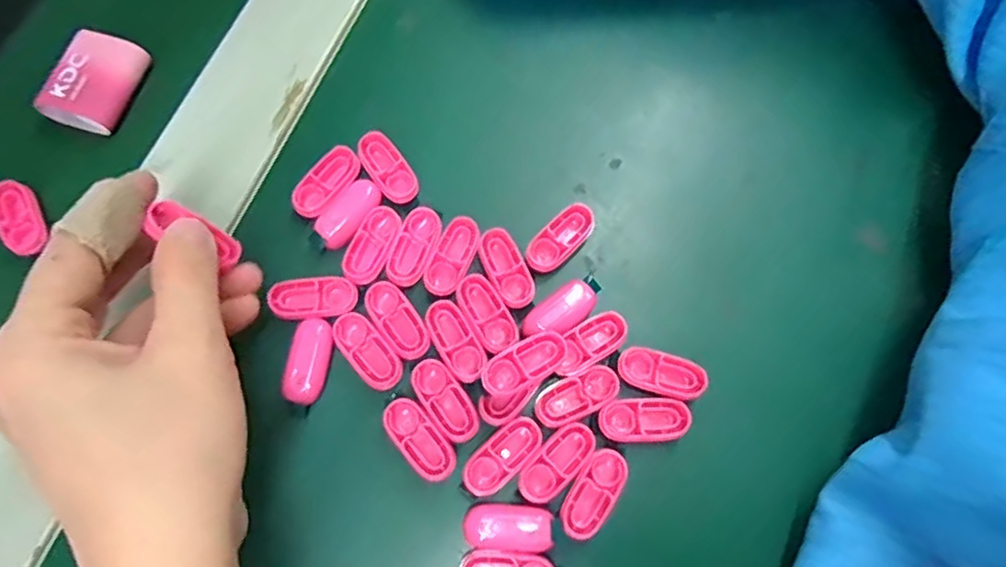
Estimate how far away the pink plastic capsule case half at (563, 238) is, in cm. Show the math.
Edge pixels: (530, 269), (591, 208)
True size ~ 3.6 cm
Size in pixels = sqrt((591 - 530)**2 + (269 - 208)**2) = 86 px
Focal length ~ 640 px
Distance from the camera = focal length * true size / size in pixels = 640 * 3.6 / 86 = 26.8 cm
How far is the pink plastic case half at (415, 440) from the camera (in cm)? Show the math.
Edge pixels: (388, 403), (448, 476)
True size ~ 3.5 cm
Size in pixels = sqrt((448 - 388)**2 + (476 - 403)**2) = 94 px
Distance from the camera = focal length * true size / size in pixels = 640 * 3.5 / 94 = 23.8 cm
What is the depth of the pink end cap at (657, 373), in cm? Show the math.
Edge pixels: (617, 360), (708, 387)
True size ~ 3.7 cm
Size in pixels = sqrt((708 - 617)**2 + (387 - 360)**2) = 95 px
Distance from the camera = focal length * true size / size in pixels = 640 * 3.7 / 95 = 24.9 cm
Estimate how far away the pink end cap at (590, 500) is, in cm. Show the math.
Edge pixels: (619, 452), (570, 537)
True size ~ 3.6 cm
Size in pixels = sqrt((619 - 570)**2 + (537 - 452)**2) = 98 px
Distance from the camera = focal length * true size / size in pixels = 640 * 3.6 / 98 = 23.5 cm
